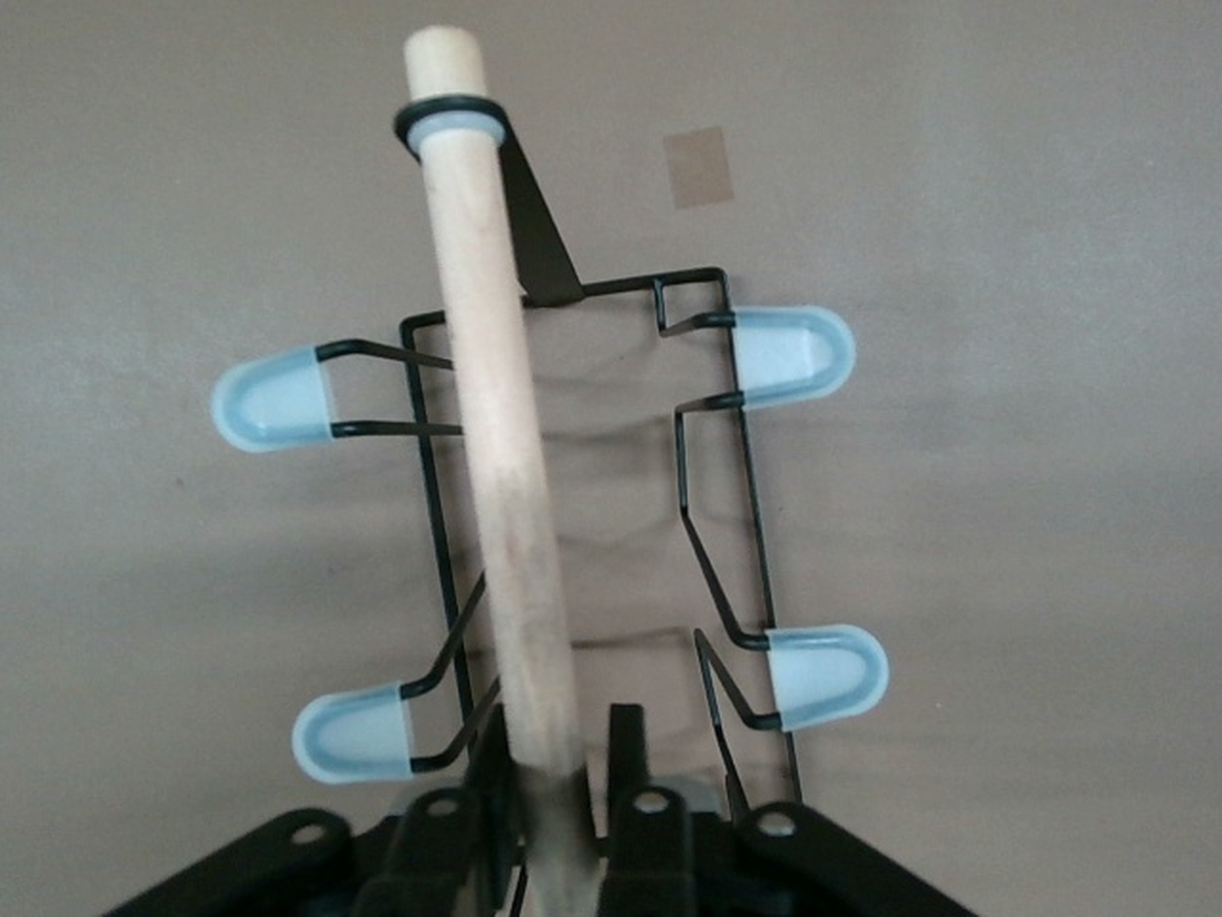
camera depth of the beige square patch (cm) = 29.5
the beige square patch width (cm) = 2.4
